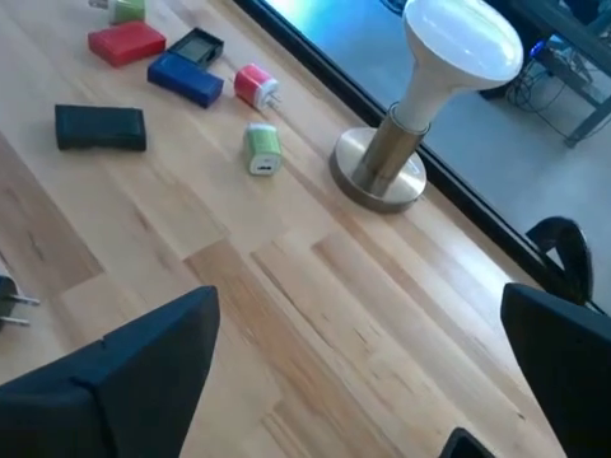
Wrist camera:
ok so point <341, 51> and point <49, 20>, which one is further away from the camera in this shot point <341, 51>
Let me know the depth of point <570, 421>. (in cm) 7.9
Distance between point <326, 429> and point <155, 107> please
(in cm) 30.4
quick check: point <155, 107> or point <488, 148> closer to cam? point <155, 107>
What depth does the camera see point <80, 262> at in cm? 27.5
What depth would a depth sensor at the camera report for point <326, 429> in cm? 26.0
Tell me how far it is between point <341, 51> and point <80, 262>. (in cm) 237.5
